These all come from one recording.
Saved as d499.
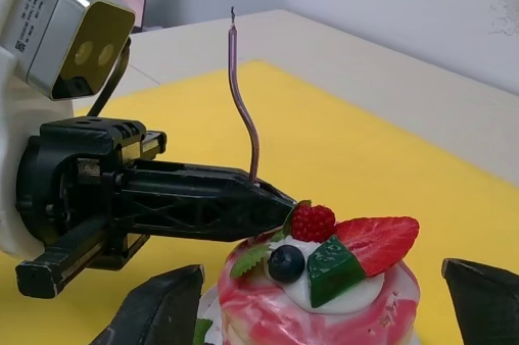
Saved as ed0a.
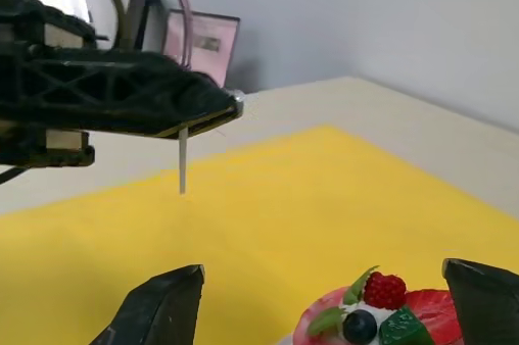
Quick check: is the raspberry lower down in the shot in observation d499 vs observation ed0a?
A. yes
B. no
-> B
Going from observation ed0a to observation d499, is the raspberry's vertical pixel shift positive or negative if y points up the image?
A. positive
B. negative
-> A
